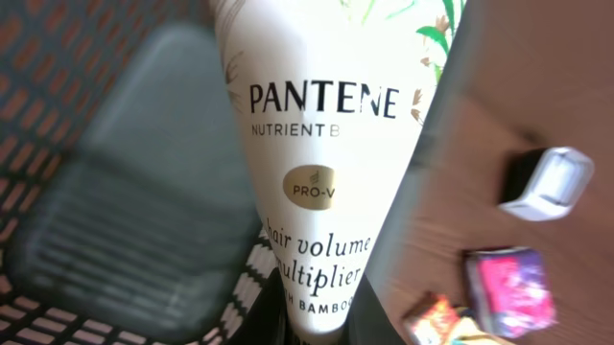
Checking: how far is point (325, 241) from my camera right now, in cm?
Estimated at 6.2 centimeters.
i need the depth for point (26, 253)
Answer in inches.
The camera is 12.8 inches from point (26, 253).
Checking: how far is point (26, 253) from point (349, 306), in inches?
They're about 15.9 inches apart.
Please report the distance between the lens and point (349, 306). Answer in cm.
Approximately 6.8 centimeters.
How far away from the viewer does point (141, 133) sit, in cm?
Depth: 37.6 centimeters.
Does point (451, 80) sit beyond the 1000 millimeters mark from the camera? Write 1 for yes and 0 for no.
0
